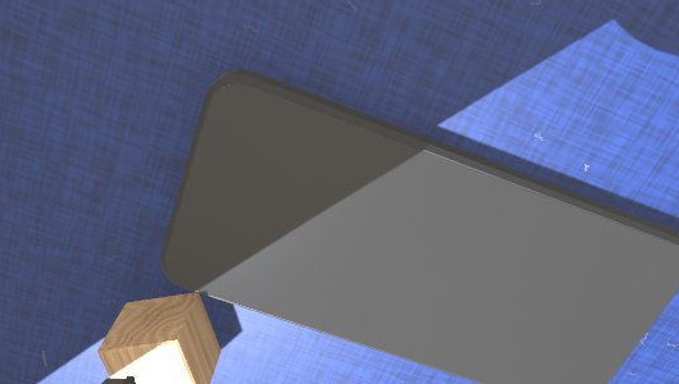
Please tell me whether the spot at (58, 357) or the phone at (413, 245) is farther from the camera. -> spot at (58, 357)
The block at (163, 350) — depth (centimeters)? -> 18.5
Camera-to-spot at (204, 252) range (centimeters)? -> 18.8
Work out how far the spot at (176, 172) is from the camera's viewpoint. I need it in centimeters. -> 18.6
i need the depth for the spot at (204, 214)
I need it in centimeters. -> 18.2
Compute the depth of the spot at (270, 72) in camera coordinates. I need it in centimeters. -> 17.1
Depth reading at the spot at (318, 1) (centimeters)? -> 16.2
